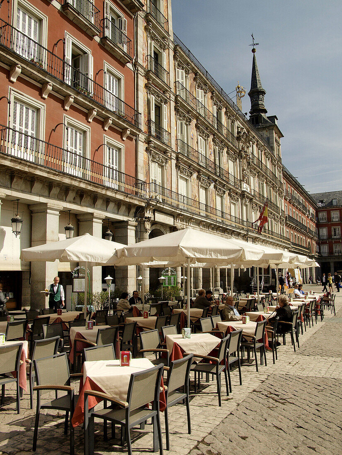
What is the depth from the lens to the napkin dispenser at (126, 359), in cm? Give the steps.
Edges: (125, 350), (125, 366)
True size parallel to the image plane ~ 18.7 cm
Size in pixels = 366 - 350 = 16 px
Focal length ~ 370 px
Depth = focal length * true size / size in pixels = 370 * 18.7 / 16 = 432.4 cm
